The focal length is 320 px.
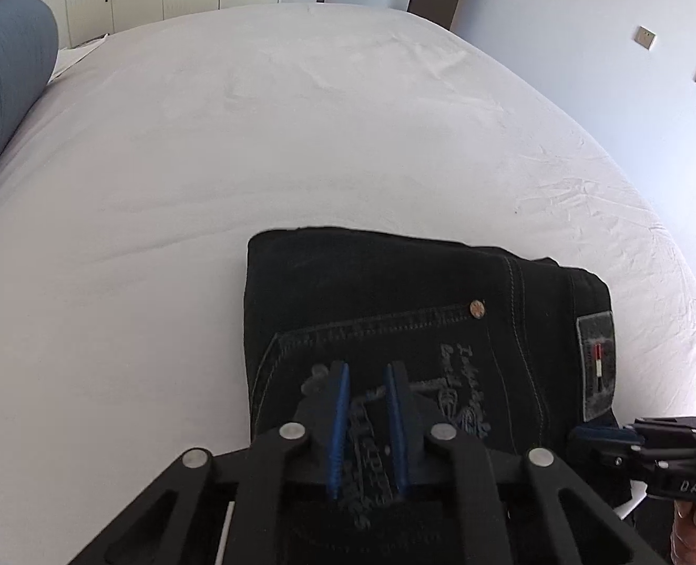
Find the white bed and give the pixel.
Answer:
(313,105)

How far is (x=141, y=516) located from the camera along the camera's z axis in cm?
4.6

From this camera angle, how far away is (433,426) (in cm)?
8.0

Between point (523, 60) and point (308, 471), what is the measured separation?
6.493 ft

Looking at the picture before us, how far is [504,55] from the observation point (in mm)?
1368

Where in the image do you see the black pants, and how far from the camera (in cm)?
[392, 289], 17.3 cm

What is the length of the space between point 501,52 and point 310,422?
210.1cm

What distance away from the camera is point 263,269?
7.20 inches

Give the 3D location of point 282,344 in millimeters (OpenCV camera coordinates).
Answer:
(-32, 30, 153)

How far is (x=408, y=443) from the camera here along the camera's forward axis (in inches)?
2.98

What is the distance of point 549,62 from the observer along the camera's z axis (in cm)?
110.7

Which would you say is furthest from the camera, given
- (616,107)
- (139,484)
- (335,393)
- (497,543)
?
(616,107)

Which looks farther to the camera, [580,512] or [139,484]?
[139,484]

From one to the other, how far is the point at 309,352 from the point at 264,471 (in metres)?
0.089

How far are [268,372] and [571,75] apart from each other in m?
1.739

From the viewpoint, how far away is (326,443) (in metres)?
0.078

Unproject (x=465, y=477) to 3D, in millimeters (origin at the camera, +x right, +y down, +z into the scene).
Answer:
(26, 43, 59)

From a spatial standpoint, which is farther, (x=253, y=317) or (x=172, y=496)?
(x=253, y=317)

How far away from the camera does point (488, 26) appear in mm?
1360
